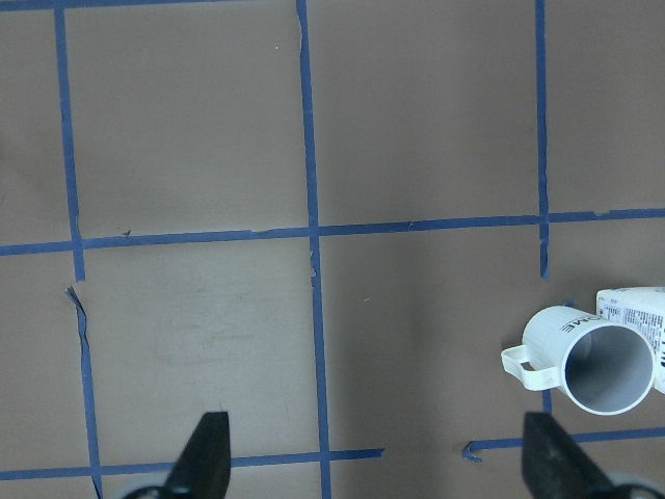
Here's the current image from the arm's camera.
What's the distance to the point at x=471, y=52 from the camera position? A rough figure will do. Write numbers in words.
Four hundred eighty-nine millimetres.

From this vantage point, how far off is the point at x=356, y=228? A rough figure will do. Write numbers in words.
Four hundred ninety-six millimetres.

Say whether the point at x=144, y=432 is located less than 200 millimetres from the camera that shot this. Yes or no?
No.

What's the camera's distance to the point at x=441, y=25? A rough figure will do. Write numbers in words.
Four hundred eighty-six millimetres.

